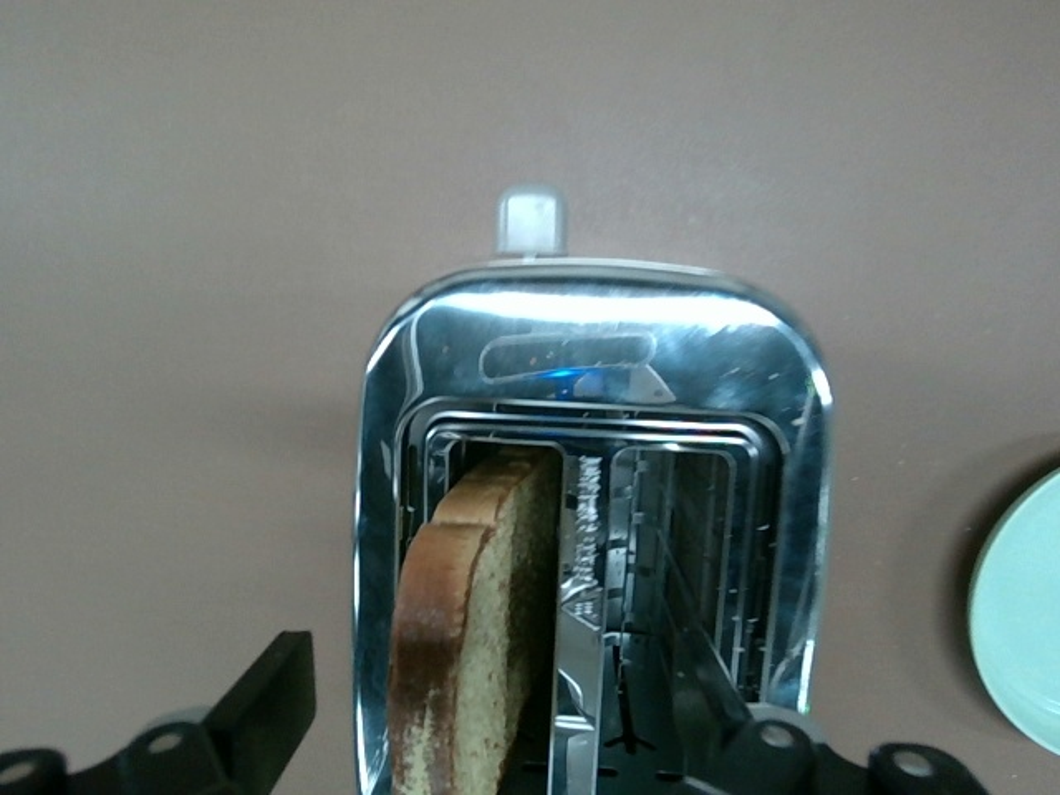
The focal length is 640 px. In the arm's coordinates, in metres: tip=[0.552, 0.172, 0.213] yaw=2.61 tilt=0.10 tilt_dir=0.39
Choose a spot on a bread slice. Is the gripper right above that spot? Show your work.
Bread slice: pixel (476, 587)
Spot straight below the gripper: (508, 587)
Error right in the image ≈ -0.006 m
Error up in the image ≈ 0.010 m
Image right, in the arm's axes = (cos(yaw), sin(yaw)) = (cos(2.61), sin(2.61)) = (-0.862, 0.507)
Image up, in the arm's axes = (-sin(yaw), cos(yaw)) = (-0.507, -0.862)
Move = error right × image right + error up × image up = -0.006 × (-0.862, 0.507) + 0.010 × (-0.507, -0.862) = (0.000, -0.012) m
Target = tip + move = (0.552, 0.172) + (0.000, -0.012) = (0.552, 0.160) m
Distance to move = √(0.000² + (-0.012)²) = 0.012 m
Lined up (within 0.02 m)? 0.012 < 0.02, so yes
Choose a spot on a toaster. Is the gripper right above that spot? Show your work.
Toaster: pixel (674, 388)
Spot straight below the gripper: (508, 587)
Error right in the image ≈ 0.051 m
Error up in the image ≈ 0.060 m
Image right, in the arm's axes = (cos(yaw), sin(yaw)) = (cos(2.61), sin(2.61)) = (-0.862, 0.507)
Image up, in the arm's axes = (-sin(yaw), cos(yaw)) = (-0.507, -0.862)
Move = error right × image right + error up × image up = 0.051 × (-0.862, 0.507) + 0.060 × (-0.507, -0.862) = (-0.074, -0.026) m
Target = tip + move = (0.552, 0.172) + (-0.074, -0.026) = (0.478, 0.146) m
Distance to move = √((-0.074)² + (-0.026)²) = 0.078 m
Lined up (within 0.02 m)? 0.078 ≥ 0.02, so no
